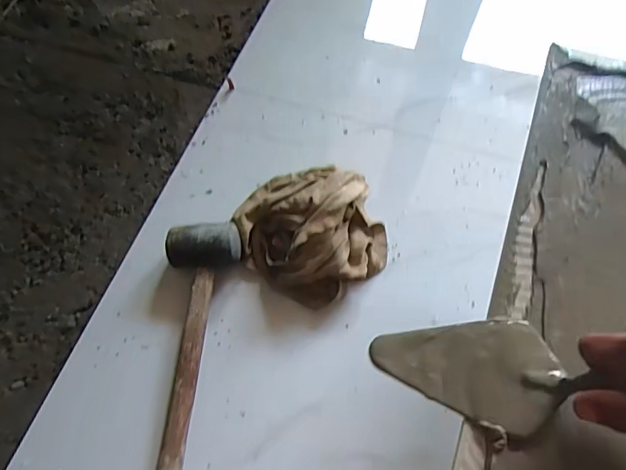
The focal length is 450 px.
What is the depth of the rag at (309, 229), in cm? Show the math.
Edge pixels: (240, 243), (368, 191)
Real size ≈ 16.9 cm
Apparent size = sqrt((368 - 240)^2 + (243 - 191)^2) = 138 px
Distance = focal length * real size / apparent size = 450 * 16.9 / 138 = 55.1 cm
